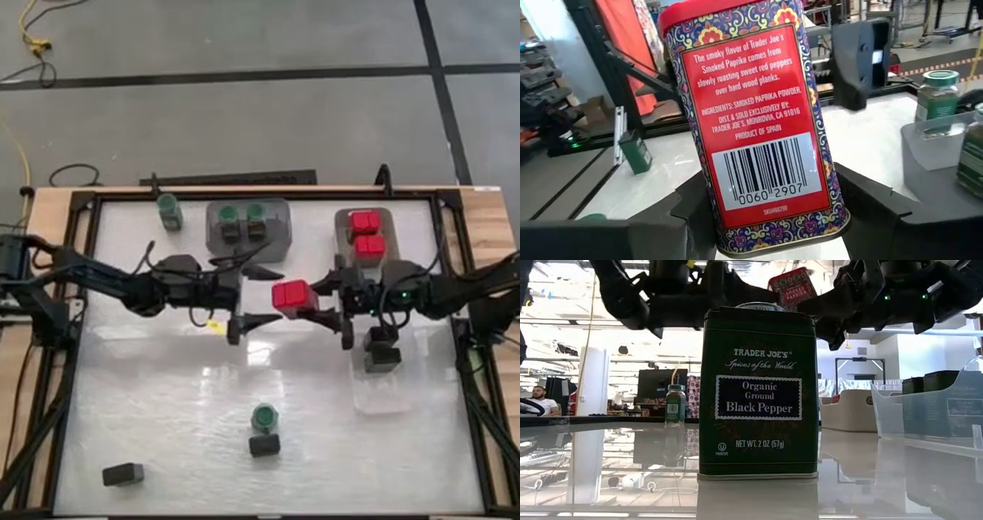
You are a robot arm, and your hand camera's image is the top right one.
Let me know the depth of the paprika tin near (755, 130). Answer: 2.9 inches
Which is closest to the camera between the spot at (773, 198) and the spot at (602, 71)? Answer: The spot at (773, 198)
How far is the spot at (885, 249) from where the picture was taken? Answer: 2.6 inches
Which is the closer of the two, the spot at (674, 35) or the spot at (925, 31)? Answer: The spot at (674, 35)
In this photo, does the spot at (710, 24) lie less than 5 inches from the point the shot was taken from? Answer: Yes
